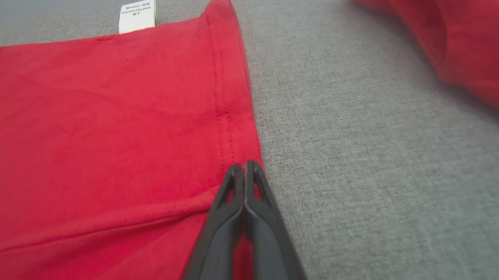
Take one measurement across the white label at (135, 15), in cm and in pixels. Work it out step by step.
Real size ≈ 2.8 cm
Endpoints: (119, 19), (154, 11)
Size in the image = √((154 - 119)² + (19 - 11)²) = 36 px
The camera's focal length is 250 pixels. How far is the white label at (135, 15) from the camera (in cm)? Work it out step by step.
Distance from the camera = focal length × real size / size in the image = 250 × 2.8 / 36 = 19.4 cm
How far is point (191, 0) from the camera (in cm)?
21.5
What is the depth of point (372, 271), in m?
0.09
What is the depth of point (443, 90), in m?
0.13
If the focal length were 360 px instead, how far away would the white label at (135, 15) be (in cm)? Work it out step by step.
Distance from the camera = focal length × real size / size in the image = 360 × 2.8 / 36 = 28.0 cm
